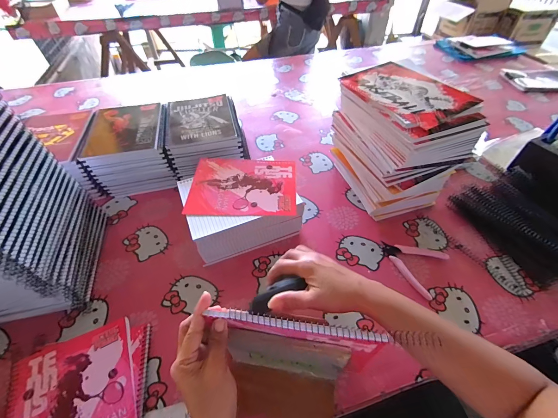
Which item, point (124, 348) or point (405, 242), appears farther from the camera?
point (405, 242)

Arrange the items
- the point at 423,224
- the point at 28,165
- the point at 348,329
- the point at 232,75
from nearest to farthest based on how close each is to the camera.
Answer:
the point at 348,329 < the point at 28,165 < the point at 423,224 < the point at 232,75

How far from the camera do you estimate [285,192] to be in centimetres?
49.7

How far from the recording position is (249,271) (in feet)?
1.627

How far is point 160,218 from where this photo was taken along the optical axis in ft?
1.886

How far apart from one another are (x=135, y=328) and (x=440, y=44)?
1.559 metres

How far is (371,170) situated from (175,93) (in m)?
0.865

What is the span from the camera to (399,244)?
0.526 meters

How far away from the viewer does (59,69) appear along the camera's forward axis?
2.037 meters

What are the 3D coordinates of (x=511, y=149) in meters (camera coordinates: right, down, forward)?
(0.631, -0.161, 0.730)

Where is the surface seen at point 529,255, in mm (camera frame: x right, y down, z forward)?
(457, 85, 492)

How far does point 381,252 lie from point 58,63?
274.4 centimetres

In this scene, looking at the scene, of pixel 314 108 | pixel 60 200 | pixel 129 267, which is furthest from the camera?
pixel 314 108

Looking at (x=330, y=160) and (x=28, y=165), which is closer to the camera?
(x=28, y=165)

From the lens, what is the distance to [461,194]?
1.861 ft

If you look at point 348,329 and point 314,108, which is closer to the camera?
point 348,329

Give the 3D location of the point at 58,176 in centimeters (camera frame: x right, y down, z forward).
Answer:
(-36.4, -5.4, 44.4)

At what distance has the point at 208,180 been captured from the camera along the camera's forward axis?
1.700 feet

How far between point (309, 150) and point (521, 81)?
0.900 meters

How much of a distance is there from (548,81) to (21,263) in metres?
1.538

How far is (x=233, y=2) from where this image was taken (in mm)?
1758

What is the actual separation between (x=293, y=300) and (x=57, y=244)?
370 mm

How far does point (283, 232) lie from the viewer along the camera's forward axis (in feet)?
1.690
